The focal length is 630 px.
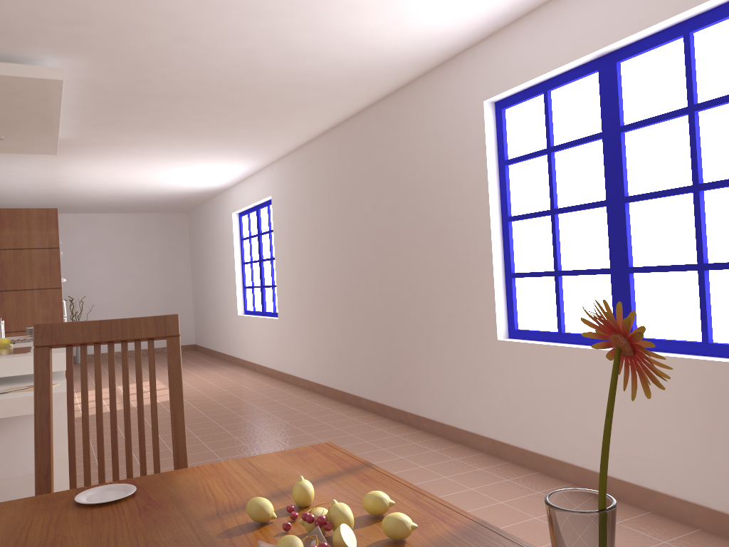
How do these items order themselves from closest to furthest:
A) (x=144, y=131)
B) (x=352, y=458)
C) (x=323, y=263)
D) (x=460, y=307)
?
(x=352, y=458) < (x=460, y=307) < (x=144, y=131) < (x=323, y=263)

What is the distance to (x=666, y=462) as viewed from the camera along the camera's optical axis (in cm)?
277

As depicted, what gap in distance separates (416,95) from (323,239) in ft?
6.54

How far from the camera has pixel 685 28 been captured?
269cm

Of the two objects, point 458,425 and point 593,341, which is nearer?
point 593,341

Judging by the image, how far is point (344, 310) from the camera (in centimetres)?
570

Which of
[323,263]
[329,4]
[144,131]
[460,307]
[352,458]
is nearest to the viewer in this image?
[352,458]

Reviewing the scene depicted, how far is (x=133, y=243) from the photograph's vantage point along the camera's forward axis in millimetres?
11105

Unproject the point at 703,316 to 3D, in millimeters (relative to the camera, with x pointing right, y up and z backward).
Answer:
(1440, -183, -2679)

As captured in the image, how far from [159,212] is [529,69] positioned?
9032 millimetres

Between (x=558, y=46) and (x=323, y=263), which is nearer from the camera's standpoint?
(x=558, y=46)

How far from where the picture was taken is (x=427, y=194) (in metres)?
4.38

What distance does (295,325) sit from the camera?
684 cm

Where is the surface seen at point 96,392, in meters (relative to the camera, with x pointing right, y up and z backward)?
(-0.64, -0.29, -1.51)

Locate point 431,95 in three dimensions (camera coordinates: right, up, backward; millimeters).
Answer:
(456, 1203, -4276)

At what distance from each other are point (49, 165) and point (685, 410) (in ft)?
20.9

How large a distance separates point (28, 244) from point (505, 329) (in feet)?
15.8

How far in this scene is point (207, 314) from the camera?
10.5 metres

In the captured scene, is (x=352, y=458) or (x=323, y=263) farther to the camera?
(x=323, y=263)

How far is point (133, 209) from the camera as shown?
1054 centimetres

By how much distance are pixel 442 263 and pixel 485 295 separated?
50 centimetres

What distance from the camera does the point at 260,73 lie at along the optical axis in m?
4.13

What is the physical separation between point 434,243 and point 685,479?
216 cm
